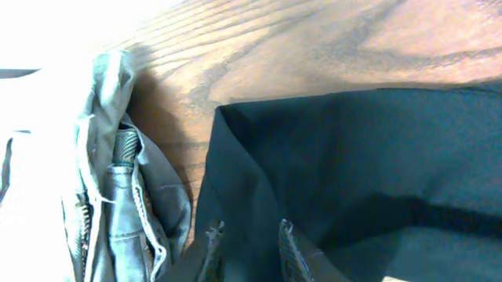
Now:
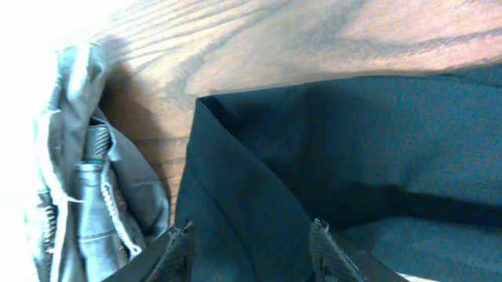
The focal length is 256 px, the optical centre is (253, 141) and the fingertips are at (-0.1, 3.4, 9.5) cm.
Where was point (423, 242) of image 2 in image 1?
[444, 252]
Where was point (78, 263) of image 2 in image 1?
[108, 260]
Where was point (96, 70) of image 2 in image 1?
[125, 76]
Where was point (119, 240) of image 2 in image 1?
[146, 240]
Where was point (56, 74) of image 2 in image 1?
[92, 80]
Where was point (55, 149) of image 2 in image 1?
[91, 152]
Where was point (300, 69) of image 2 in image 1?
[322, 79]
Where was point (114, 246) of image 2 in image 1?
[140, 245]
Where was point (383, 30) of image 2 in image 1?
[407, 42]
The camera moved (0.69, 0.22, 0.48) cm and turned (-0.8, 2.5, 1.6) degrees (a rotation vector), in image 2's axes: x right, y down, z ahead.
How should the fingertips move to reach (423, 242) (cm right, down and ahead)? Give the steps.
Match in image 1: (444, 252)
Lens distortion: small
Corrected for the turn = (444, 252) rotated by (0.8, -2.5, -1.6) degrees = (429, 239)
Shift in x = 429 - 423 = 6 px, too small to triangulate
Depth by eye ~ 12.5 cm
Right of the camera = (x - centre x) * depth / focal length = (423 - 253) * 12.5 / 256 = 8.3 cm
Down from the camera = (y - centre y) * depth / focal length = (242 - 141) * 12.5 / 256 = 4.9 cm
Offset = (right, down, depth) - fingertips = (8.3, 4.9, 12.5) - (-0.1, 3.4, 9.5) = (8.4, 1.5, 3.0) cm
Is that point where the fingertips would close? no
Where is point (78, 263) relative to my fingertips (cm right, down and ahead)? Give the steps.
Match in image 1: (108, 260)
Lens distortion: small, but there's too little parallax to triangulate reliably
Depth by eye ~ 12.2 cm
Right of the camera ~ -8.5 cm
Down from the camera ~ 5.9 cm
Offset = (right, down, depth) - fingertips = (-8.5, 5.9, 12.2) - (-0.1, 3.4, 9.5) = (-8.4, 2.5, 2.7) cm
Is that point where the fingertips would close? no
